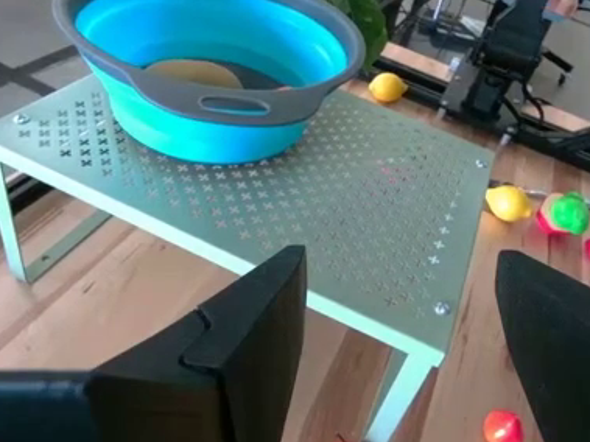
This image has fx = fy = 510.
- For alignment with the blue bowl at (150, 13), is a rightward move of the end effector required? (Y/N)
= N.
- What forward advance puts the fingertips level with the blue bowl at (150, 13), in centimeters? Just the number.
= 31
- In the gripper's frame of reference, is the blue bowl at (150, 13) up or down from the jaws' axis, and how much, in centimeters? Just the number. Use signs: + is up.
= 5
